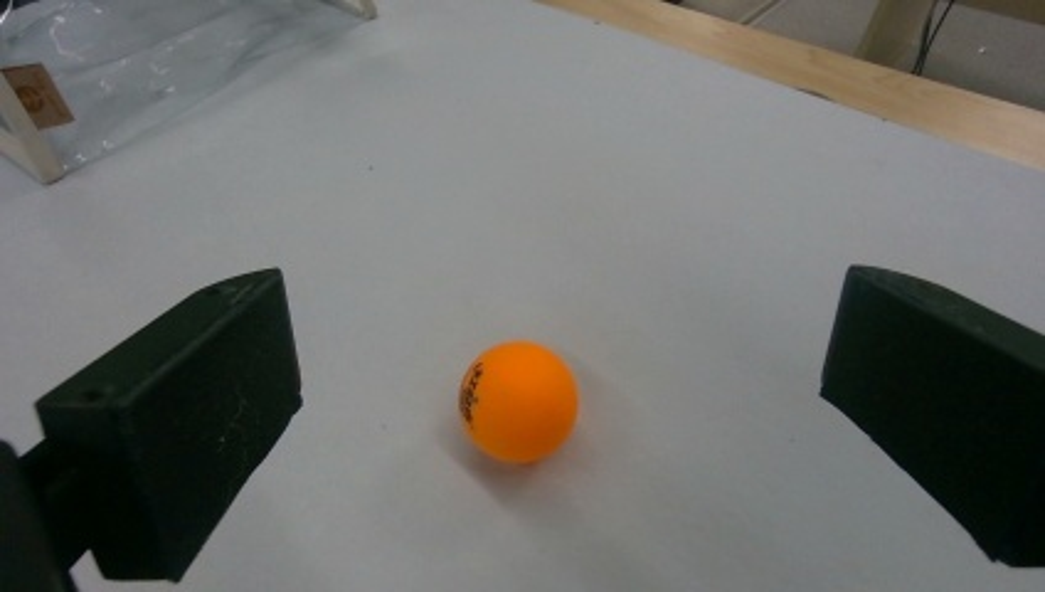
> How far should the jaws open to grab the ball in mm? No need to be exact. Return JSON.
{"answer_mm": 38}
